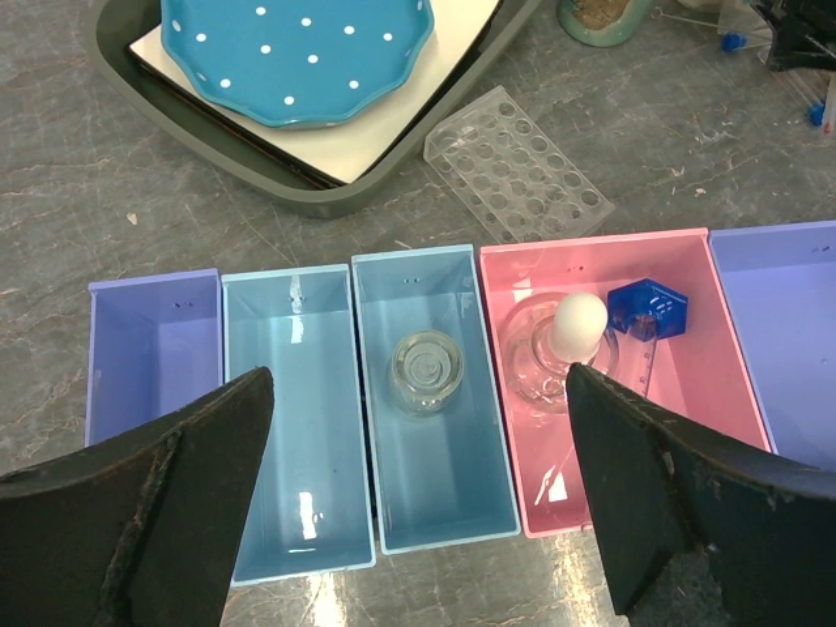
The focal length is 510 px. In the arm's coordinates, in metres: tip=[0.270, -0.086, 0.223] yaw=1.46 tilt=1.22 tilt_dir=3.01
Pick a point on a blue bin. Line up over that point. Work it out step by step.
Blue bin: pixel (442, 473)
Where the gripper would land: (407, 444)
Offset right in the image: about 0.023 m
Offset up in the image: about -0.020 m
Image right, in the arm's axes = (cos(yaw), sin(yaw)) = (cos(1.46), sin(1.46)) = (0.111, 0.994)
Image up, in the arm's axes = (-sin(yaw), cos(yaw)) = (-0.994, 0.111)
Move = offset right * image right + offset up * image up = 0.023 * (0.111, 0.994) + (-0.020) * (-0.994, 0.111) = (0.022, 0.021) m
New position = tip + move = (0.270, -0.086) + (0.022, 0.021) = (0.292, -0.065) m
Length of the move = sqrt(0.022^2 + 0.021^2) = 0.030 m
Lined up to begin with (within 0.02 m)? 0.030 >= 0.02, so no
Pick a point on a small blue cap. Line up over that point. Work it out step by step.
Small blue cap: pixel (645, 297)
Where the gripper would land: (407, 444)
Offset right in the image: about 0.157 m
Offset up in the image: about 0.091 m
Image right, in the arm's axes = (cos(yaw), sin(yaw)) = (cos(1.46), sin(1.46)) = (0.111, 0.994)
Image up, in the arm's axes = (-sin(yaw), cos(yaw)) = (-0.994, 0.111)
Move = offset right * image right + offset up * image up = 0.157 * (0.111, 0.994) + 0.091 * (-0.994, 0.111) = (-0.073, 0.166) m
New position = tip + move = (0.270, -0.086) + (-0.073, 0.166) = (0.197, 0.080) m
Length of the move = sqrt((-0.073)^2 + 0.166^2) = 0.181 m
Lined up to begin with (within 0.02 m)? 0.181 >= 0.02, so no
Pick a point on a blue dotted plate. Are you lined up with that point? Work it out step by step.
Blue dotted plate: pixel (282, 62)
Where the gripper would land: (407, 444)
Offset right in the image: about -0.094 m
Offset up in the image: about 0.268 m
Image right, in the arm's axes = (cos(yaw), sin(yaw)) = (cos(1.46), sin(1.46)) = (0.111, 0.994)
Image up, in the arm's axes = (-sin(yaw), cos(yaw)) = (-0.994, 0.111)
Move = offset right * image right + offset up * image up = -0.094 * (0.111, 0.994) + 0.268 * (-0.994, 0.111) = (-0.277, -0.064) m
New position = tip + move = (0.270, -0.086) + (-0.277, -0.064) = (-0.007, -0.150) m
Length of the move = sqrt((-0.277)^2 + (-0.064)^2) = 0.284 m
Lined up (within 0.02 m)? 0.284 >= 0.02, so no
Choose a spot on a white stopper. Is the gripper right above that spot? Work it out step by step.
White stopper: pixel (579, 325)
Where the gripper would land: (407, 444)
Offset right in the image: about 0.086 m
Offset up in the image: about 0.050 m
Image right, in the arm's axes = (cos(yaw), sin(yaw)) = (cos(1.46), sin(1.46)) = (0.111, 0.994)
Image up, in the arm's axes = (-sin(yaw), cos(yaw)) = (-0.994, 0.111)
Move = offset right * image right + offset up * image up = 0.086 * (0.111, 0.994) + 0.050 * (-0.994, 0.111) = (-0.040, 0.091) m
New position = tip + move = (0.270, -0.086) + (-0.040, 0.091) = (0.230, 0.005) m
Length of the move = sqrt((-0.040)^2 + 0.091^2) = 0.099 m
Lined up (within 0.02 m)? 0.099 >= 0.02, so no
